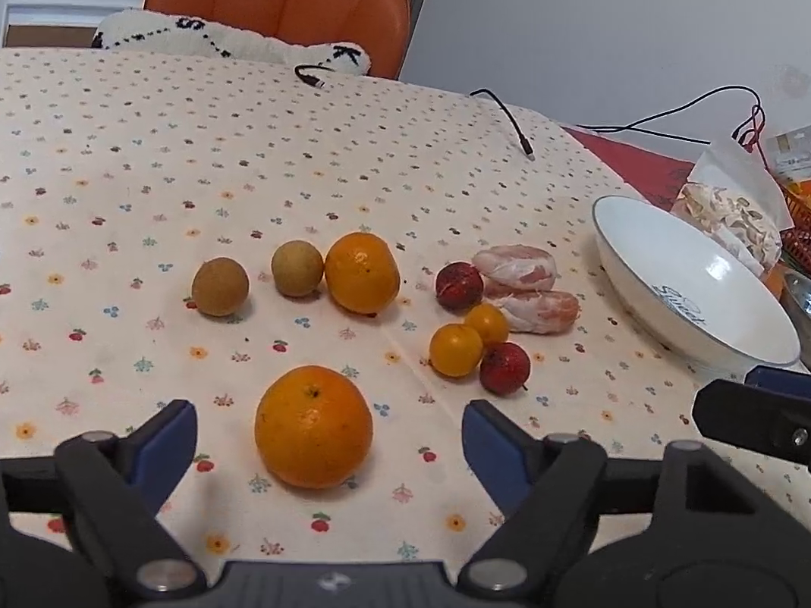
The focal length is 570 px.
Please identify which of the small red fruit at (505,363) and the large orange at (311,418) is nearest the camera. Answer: the large orange
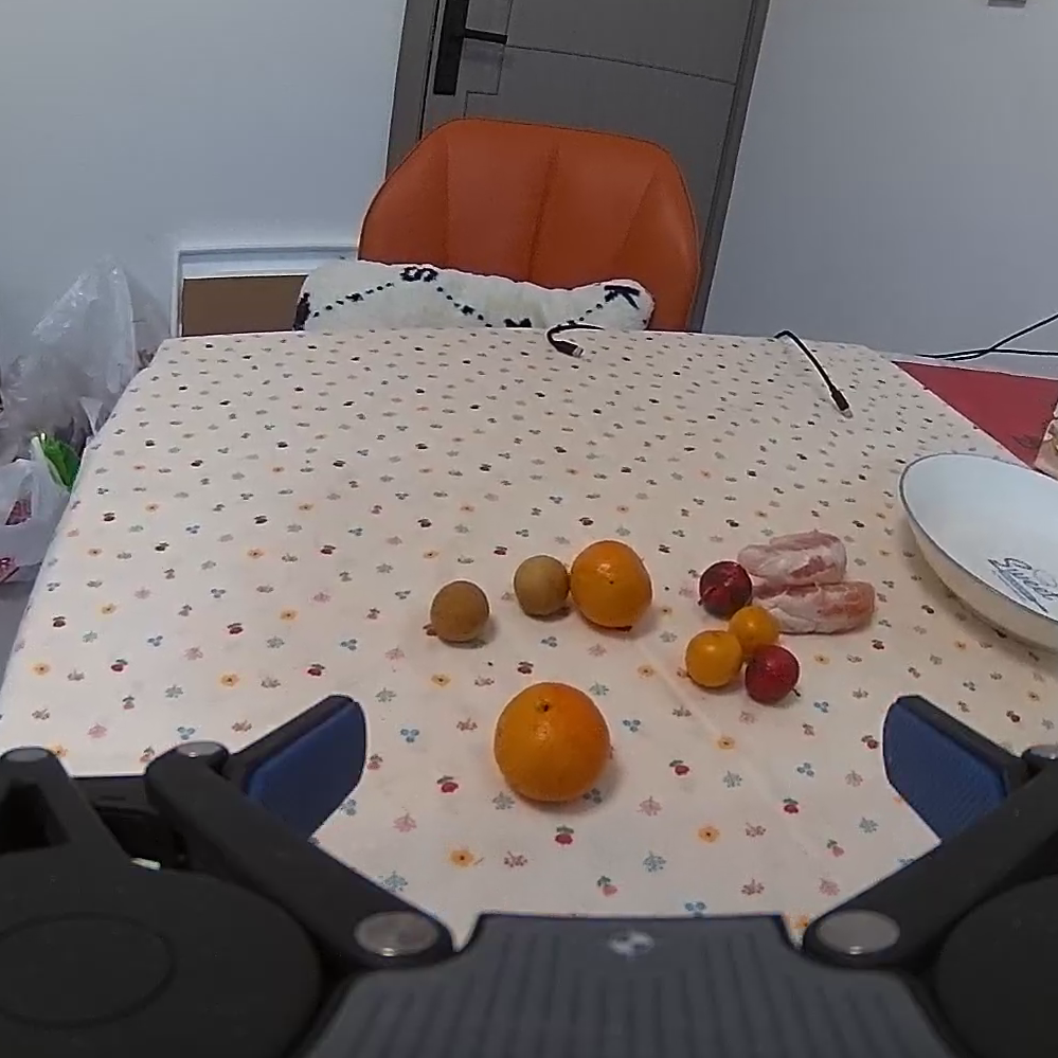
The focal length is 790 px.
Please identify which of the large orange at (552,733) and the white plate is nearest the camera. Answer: the large orange
